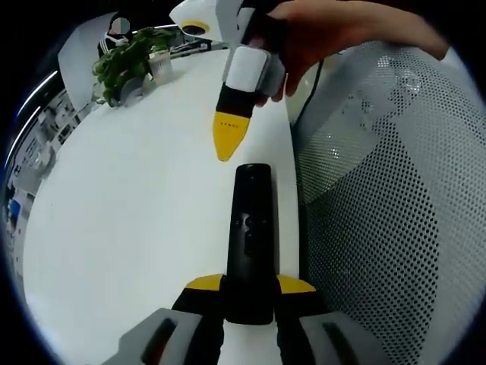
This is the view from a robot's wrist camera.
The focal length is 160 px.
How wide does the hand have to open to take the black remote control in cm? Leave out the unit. 3.5
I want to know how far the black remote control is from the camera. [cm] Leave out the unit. 10.2
